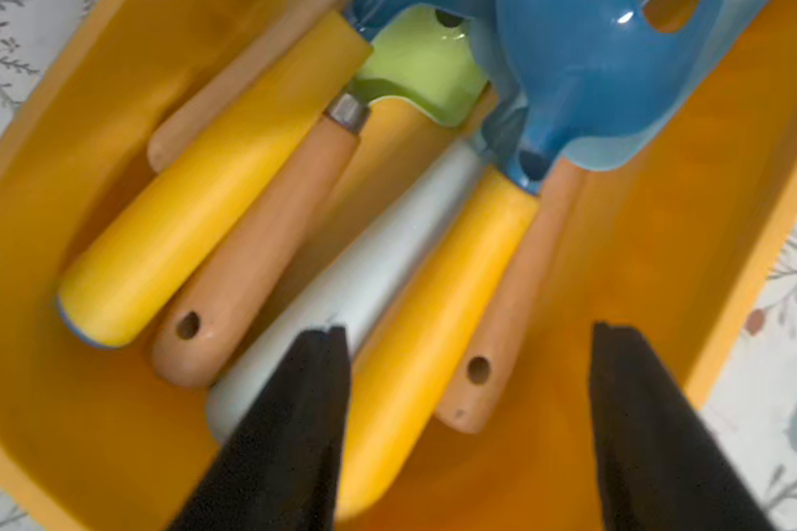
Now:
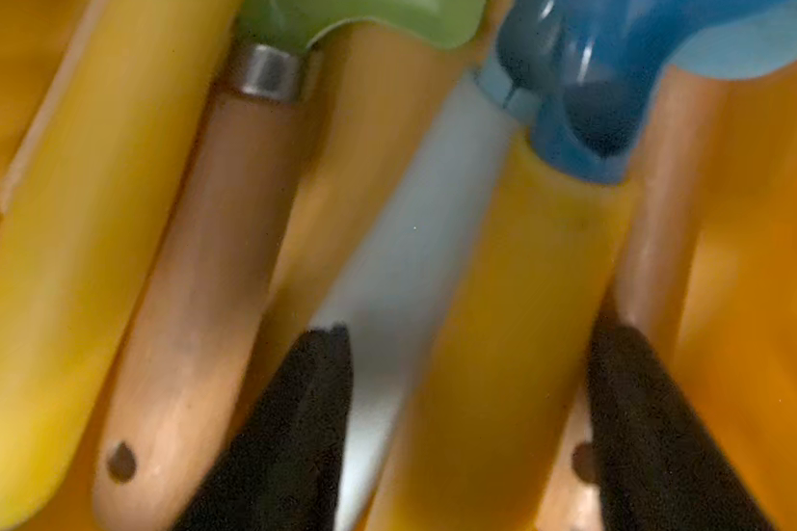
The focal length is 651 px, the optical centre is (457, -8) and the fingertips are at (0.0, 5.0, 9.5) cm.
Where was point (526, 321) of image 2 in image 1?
[477, 255]
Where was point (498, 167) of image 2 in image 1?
[476, 180]
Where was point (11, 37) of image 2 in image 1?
[193, 50]
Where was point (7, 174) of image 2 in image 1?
[158, 131]
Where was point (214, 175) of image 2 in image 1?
[304, 161]
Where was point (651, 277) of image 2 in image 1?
[528, 273]
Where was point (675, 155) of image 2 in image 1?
[552, 209]
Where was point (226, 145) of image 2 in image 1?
[316, 145]
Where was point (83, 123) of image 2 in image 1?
[256, 108]
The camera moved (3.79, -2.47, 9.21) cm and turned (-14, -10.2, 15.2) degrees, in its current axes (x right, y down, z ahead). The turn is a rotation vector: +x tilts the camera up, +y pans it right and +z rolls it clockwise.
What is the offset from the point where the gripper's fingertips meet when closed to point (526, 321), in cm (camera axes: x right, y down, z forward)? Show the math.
Same point in image 1: (477, 255)
Lens distortion: small
With the camera's turn undone = (477, 255) rotated by (14, 10.2, -15.2) degrees = (635, 61)
Shift in y = 61 − 321 = -260 px
Pixels from centre = 61 − (-8) = 69 px
Depth = (focal length × move down − pixels from centre × move ahead) / shift = (651 × (-2.47) − 69 × 9.21) / (-260) = (-1607.97 − 635.49) / (-260) = -2243.46 / (-260) = 8.6 cm
Right of the camera ≈ 0.9 cm
Down from the camera ≈ 4.1 cm
From the fingertips = (right, down, depth) − fingertips = (0.9, 4.1, 8.6) − (0.0, 5.0, 9.5) = (0.9, -0.9, -0.9) cm
Between the fingers? maybe
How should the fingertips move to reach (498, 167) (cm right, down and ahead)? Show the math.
Same point in image 1: (476, 180)
Lens distortion: small
With the camera's turn undone = (476, 180) rotated by (14, 10.2, -15.2) degrees = (618, -7)
Shift in y = -7 − 167 = -174 px
Pixels from centre = -7 − (-8) = 1 px
Depth = (focal length × move down − pixels from centre × move ahead) / shift = (651 × (-2.47) − 1 × 9.21) / (-174) = (-1607.97 − 9.21) / (-174) = -1617.18 / (-174) = 9.3 cm
Right of the camera ≈ 0.6 cm
Down from the camera ≈ 2.3 cm
From the fingertips = (right, down, depth) − fingertips = (0.6, 2.3, 9.3) − (0.0, 5.0, 9.5) = (0.6, -2.7, -0.2) cm
Between the fingers? no
